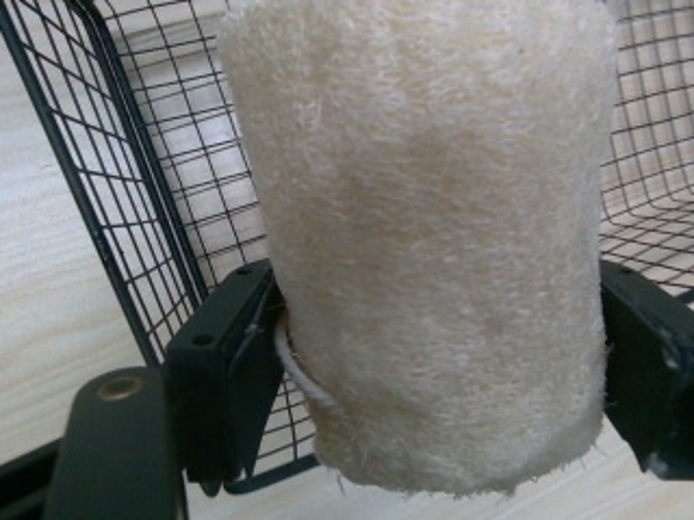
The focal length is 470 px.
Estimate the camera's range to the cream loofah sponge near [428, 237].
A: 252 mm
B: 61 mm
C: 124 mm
B: 61 mm
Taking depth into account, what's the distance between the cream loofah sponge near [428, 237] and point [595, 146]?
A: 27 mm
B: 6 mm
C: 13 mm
A: 27 mm
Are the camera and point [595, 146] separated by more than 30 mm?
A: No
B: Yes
B: Yes
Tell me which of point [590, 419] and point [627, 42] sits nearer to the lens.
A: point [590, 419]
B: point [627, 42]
A: point [590, 419]
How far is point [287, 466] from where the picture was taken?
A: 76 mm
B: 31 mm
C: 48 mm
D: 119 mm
D: 119 mm
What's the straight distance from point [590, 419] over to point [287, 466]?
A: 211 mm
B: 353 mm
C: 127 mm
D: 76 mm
D: 76 mm
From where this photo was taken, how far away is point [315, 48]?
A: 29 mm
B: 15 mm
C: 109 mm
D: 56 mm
D: 56 mm
